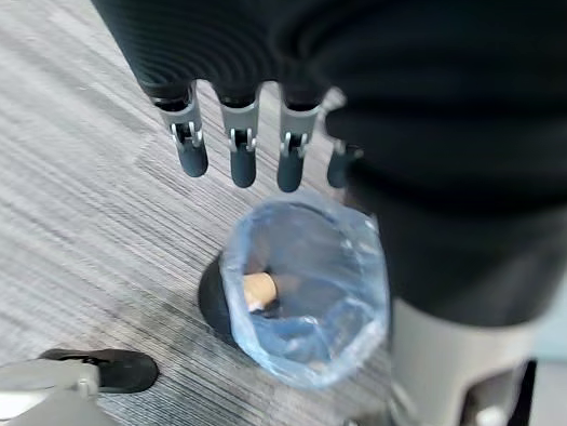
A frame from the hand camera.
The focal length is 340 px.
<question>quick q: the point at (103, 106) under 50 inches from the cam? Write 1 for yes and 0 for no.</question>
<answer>1</answer>
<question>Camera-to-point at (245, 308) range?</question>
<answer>Close to 14.7 inches.</answer>
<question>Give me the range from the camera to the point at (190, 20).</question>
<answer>Depth: 2.9 inches.</answer>
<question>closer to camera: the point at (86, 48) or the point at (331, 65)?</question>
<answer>The point at (331, 65), by the look of it.</answer>
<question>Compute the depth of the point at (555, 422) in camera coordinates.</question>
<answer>That's 29.2 inches.</answer>
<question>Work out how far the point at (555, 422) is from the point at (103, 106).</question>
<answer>It's about 46.6 inches.</answer>
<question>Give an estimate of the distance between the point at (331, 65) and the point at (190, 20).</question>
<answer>1.3 inches or so.</answer>
